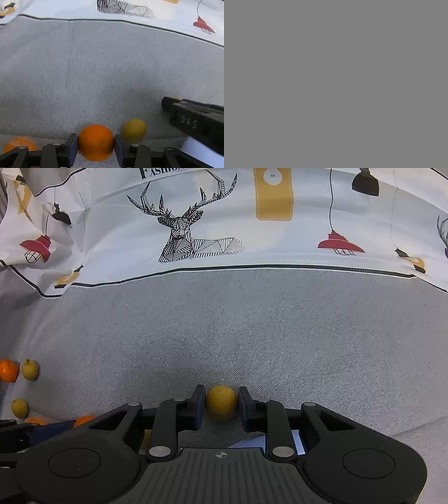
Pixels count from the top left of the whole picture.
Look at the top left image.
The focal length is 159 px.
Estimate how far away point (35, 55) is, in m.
0.216
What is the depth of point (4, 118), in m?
0.174
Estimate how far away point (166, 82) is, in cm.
22.9
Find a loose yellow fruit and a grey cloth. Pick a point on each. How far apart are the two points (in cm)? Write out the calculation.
Loose yellow fruit: pixel (134, 130), depth ~ 17.7 cm
Grey cloth: pixel (80, 68), depth ~ 21.8 cm
Difference across the image ~ 10.4 cm
Depth difference = 21.8 - 17.7 = 4.1 cm
Straight-line distance = sqrt(difference across the image**2 + depth difference**2) = sqrt(10.4**2 + 4.1**2) = 11.2 cm
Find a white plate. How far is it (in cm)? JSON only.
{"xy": [205, 157], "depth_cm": 17.9}
